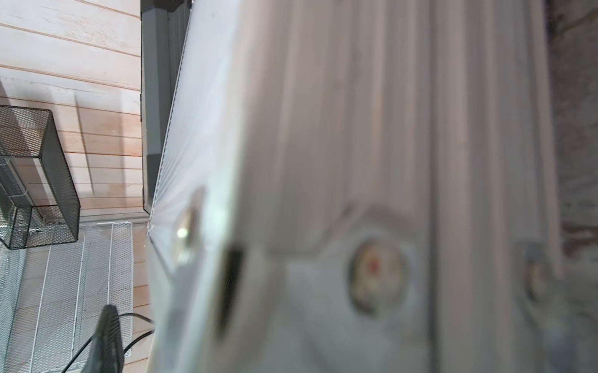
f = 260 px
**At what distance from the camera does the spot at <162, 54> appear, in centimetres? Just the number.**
22.1

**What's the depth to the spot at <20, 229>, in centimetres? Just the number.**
58.7

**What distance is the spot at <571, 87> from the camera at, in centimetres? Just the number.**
7.6

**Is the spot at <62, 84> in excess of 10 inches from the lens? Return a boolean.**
True

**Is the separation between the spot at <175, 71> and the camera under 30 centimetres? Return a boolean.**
True

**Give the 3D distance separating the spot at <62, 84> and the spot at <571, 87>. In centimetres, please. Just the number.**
68.0

